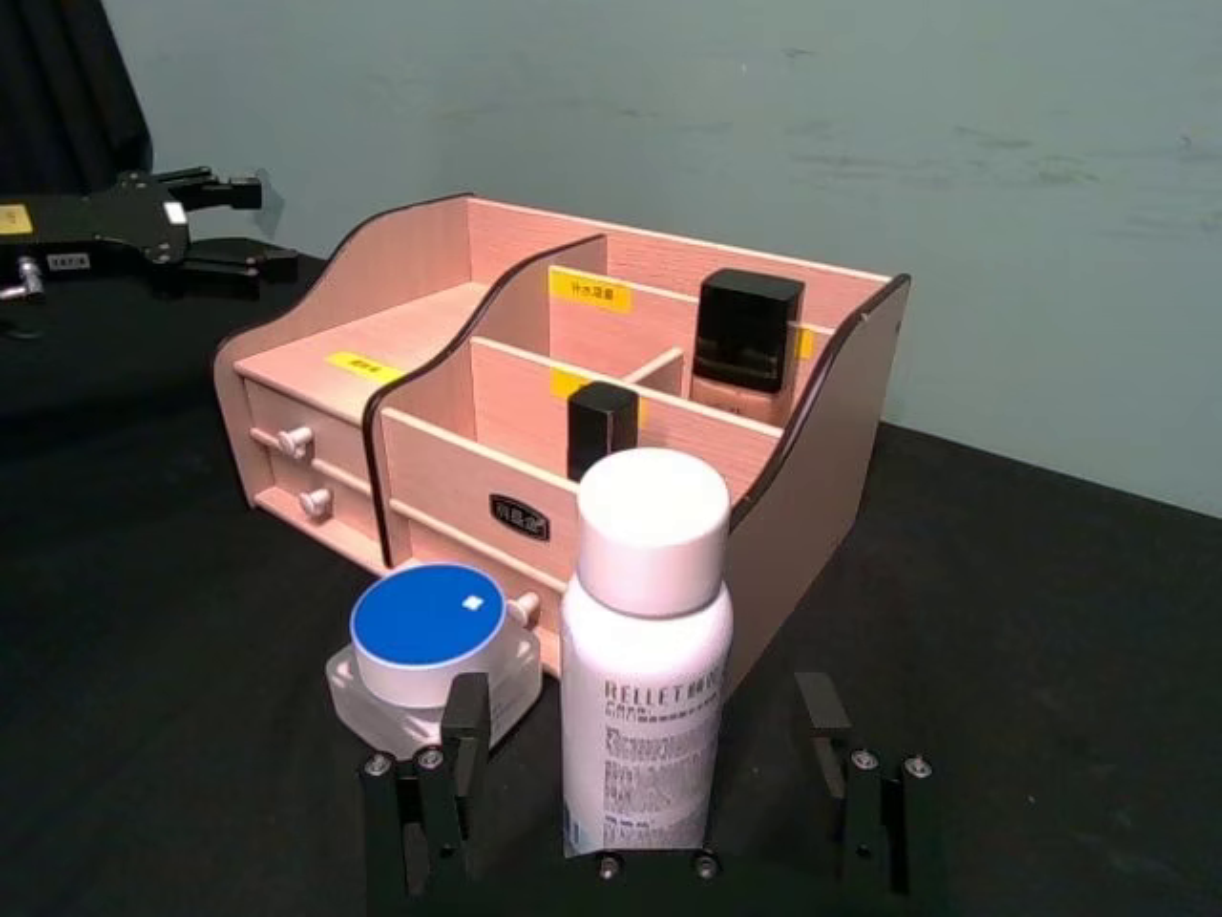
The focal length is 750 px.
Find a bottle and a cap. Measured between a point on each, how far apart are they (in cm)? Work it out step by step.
Bottle: at (646, 616), depth ≈ 16.9 cm
Cap: at (652, 505), depth ≈ 16.9 cm
Difference across the image ≈ 2.5 cm
Depth difference = 16.9 - 16.9 = 0.0 cm
Straight-line distance = sqrt(difference across the image^2 + depth difference^2) = sqrt(2.5^2 + 0.0^2) = 2.5 cm
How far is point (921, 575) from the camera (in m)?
0.37
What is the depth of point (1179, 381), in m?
0.42
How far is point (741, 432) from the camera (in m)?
0.28
